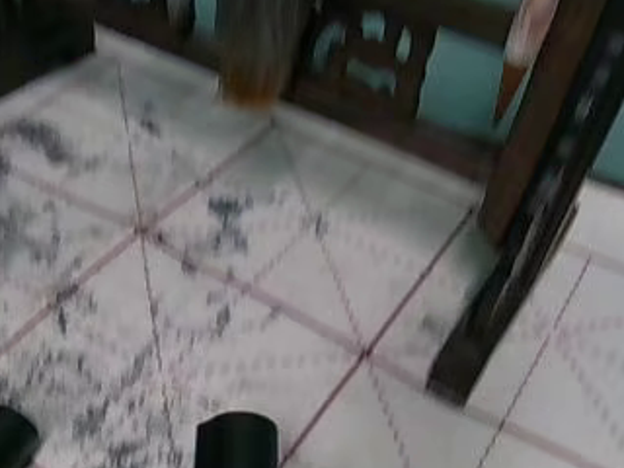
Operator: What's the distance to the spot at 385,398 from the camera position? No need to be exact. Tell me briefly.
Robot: 25 cm or so.
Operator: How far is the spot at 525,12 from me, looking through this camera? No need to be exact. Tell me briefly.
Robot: Looks like 22 cm.
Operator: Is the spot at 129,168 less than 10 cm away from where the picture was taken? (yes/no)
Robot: No
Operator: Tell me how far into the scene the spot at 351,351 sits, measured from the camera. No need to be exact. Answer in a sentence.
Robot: I'd estimate 27 cm.
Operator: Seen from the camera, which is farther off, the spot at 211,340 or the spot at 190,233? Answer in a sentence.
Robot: The spot at 190,233 lies farther out.
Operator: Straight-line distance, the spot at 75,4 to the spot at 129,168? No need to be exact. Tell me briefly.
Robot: approx 7 cm
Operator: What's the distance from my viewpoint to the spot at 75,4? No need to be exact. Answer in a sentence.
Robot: It's 32 cm away.
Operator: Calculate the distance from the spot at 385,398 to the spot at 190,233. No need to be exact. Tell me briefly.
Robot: approx 10 cm
